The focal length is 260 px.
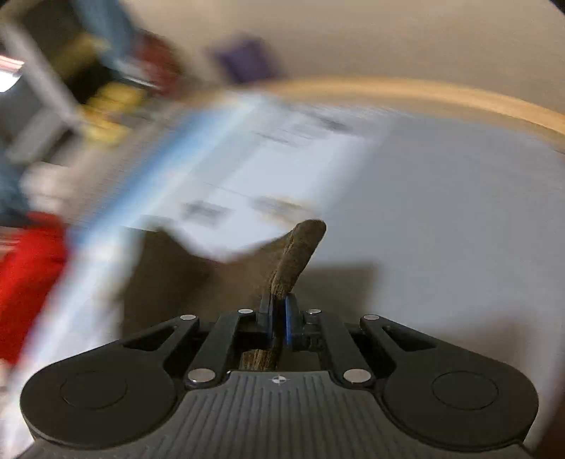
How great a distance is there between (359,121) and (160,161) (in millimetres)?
795

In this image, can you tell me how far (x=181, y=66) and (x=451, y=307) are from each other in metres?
1.516

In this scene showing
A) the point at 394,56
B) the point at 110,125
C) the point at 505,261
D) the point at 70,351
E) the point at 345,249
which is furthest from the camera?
the point at 110,125

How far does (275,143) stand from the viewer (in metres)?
0.585

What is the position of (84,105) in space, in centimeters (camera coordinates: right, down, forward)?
(-155.8, -105.4, 147.9)

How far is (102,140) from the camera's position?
42.33 inches

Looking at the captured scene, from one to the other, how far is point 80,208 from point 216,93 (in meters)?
0.970

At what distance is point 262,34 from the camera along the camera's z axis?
96.9cm

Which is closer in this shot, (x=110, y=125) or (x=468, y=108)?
(x=468, y=108)

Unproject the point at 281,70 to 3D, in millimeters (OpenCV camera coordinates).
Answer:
(10, -819, 1109)

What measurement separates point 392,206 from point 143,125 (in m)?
1.324

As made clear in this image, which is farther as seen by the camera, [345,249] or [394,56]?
[394,56]

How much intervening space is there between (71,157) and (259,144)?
75.62 inches

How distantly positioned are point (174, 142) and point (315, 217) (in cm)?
90.8

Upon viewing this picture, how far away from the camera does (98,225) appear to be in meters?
0.851

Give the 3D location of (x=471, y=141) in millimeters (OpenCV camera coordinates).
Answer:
(312, -156, 326)

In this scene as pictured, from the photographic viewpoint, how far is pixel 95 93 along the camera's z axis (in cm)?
149.6

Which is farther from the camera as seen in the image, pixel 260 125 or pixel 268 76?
pixel 268 76

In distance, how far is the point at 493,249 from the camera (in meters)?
0.226

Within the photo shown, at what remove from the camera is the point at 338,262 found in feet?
1.060

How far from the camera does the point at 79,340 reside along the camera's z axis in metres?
0.489

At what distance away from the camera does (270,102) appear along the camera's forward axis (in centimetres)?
73.4

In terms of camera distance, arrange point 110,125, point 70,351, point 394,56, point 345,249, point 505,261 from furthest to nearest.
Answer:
1. point 110,125
2. point 394,56
3. point 70,351
4. point 345,249
5. point 505,261
